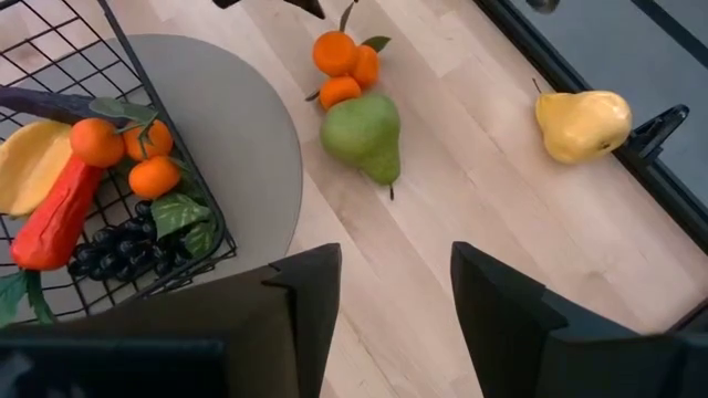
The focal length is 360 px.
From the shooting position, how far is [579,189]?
38.6 cm

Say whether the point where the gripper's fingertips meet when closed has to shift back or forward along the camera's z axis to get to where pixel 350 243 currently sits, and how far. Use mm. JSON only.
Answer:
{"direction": "forward", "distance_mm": 261}

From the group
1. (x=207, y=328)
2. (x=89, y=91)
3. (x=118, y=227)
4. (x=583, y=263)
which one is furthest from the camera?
(x=89, y=91)

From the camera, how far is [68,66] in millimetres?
422

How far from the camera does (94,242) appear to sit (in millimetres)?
321

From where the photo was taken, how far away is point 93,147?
0.312 m

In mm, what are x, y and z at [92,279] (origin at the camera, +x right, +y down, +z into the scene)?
(-245, 75, 329)

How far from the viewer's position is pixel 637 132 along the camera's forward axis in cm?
39.7

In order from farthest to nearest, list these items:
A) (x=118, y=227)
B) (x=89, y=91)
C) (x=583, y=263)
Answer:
1. (x=89, y=91)
2. (x=583, y=263)
3. (x=118, y=227)

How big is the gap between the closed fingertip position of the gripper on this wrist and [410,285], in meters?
0.263

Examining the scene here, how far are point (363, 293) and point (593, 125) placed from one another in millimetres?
274

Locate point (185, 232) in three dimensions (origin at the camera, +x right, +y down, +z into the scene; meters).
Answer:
(-0.161, 0.032, 0.335)

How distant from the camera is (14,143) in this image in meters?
0.330

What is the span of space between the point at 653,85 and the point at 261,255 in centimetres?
151.4

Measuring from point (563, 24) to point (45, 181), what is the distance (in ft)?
5.021

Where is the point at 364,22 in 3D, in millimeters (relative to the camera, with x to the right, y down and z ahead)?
(10, -218, 440)

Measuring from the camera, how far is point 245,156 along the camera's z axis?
15.55 inches

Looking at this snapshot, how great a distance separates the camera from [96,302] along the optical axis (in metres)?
0.353

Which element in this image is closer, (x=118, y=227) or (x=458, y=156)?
(x=118, y=227)

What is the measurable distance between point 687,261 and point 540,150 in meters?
0.185

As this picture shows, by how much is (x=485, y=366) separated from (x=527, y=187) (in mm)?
348

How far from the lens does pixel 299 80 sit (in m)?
0.420

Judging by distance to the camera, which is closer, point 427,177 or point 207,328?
point 207,328

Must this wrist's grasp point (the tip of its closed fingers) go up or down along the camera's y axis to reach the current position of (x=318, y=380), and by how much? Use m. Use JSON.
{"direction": "down", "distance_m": 0.023}

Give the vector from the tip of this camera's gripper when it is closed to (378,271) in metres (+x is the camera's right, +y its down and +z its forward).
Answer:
(0.012, 0.055, 0.254)

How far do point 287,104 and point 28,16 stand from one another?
0.349 metres
